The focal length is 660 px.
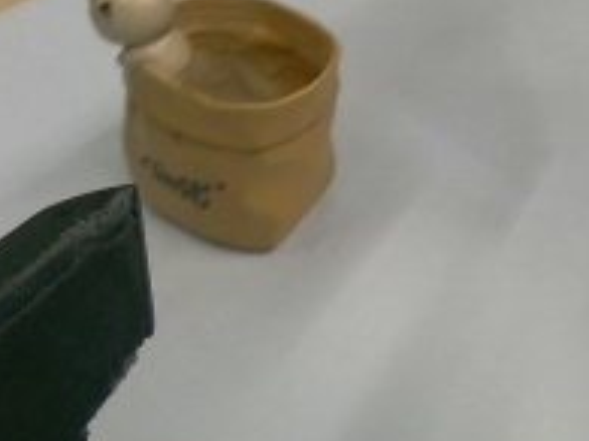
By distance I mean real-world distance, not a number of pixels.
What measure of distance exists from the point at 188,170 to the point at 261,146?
3.1 centimetres

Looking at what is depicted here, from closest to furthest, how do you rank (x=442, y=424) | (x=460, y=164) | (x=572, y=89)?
(x=442, y=424) → (x=460, y=164) → (x=572, y=89)

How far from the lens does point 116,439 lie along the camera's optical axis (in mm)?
228

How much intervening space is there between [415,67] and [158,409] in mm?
228

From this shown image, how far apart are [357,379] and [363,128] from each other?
138mm

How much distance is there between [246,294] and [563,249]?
138 millimetres

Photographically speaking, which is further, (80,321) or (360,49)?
(360,49)

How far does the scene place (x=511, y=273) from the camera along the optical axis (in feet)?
0.887

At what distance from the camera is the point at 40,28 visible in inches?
15.01

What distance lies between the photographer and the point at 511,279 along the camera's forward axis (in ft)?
0.879

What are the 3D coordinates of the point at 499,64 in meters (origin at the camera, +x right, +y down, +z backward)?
(0.121, -0.092, -0.369)

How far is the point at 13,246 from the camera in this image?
72 mm

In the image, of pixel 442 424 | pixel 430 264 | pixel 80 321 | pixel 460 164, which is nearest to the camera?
pixel 80 321

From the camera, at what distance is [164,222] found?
11.34 inches

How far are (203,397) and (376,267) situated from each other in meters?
0.083

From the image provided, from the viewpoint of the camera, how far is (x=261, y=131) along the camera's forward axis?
227mm

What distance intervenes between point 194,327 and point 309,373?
1.81 inches

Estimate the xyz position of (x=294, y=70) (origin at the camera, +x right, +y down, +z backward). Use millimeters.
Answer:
(1, -62, -271)

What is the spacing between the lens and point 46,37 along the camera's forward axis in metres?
0.375

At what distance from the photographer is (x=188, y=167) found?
0.246m

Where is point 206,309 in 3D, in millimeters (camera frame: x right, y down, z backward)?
(-31, 33, -260)

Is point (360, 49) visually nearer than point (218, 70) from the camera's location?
No

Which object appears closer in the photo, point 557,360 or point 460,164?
point 557,360
